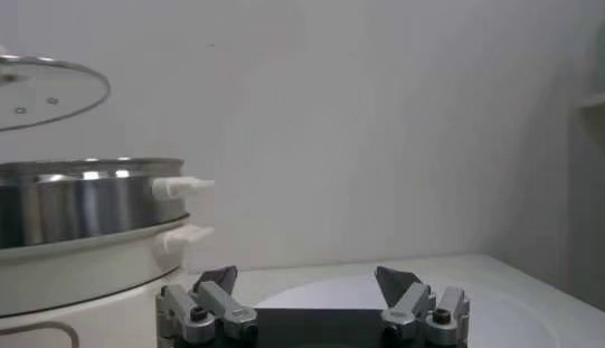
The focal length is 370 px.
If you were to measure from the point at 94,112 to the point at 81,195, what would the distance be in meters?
0.516

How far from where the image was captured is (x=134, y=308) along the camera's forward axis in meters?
0.357

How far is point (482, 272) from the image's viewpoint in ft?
1.971

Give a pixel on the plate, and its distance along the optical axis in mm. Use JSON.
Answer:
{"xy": [510, 328], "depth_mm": 371}

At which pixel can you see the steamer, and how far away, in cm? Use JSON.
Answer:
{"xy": [52, 210], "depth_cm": 31.3}

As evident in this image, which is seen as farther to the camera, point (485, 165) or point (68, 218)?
point (485, 165)

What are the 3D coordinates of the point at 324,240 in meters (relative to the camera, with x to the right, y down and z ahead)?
(0.044, 0.133, 0.743)

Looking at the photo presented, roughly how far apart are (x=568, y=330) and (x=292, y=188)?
0.491m

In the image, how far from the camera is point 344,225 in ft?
2.436

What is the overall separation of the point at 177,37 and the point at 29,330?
62.0cm

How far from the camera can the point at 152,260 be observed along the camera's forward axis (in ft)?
1.259

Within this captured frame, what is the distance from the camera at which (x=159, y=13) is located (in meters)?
0.763

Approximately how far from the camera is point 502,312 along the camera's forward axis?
403mm

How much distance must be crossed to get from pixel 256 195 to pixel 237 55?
11.28 inches

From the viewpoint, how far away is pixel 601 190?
2.373 feet

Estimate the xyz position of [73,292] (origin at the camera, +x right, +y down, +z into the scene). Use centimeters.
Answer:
(-20.7, 10.7, 32.2)

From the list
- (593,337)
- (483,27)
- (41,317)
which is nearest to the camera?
(41,317)

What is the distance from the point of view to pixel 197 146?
762 mm

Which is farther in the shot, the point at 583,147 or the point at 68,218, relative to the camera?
the point at 583,147
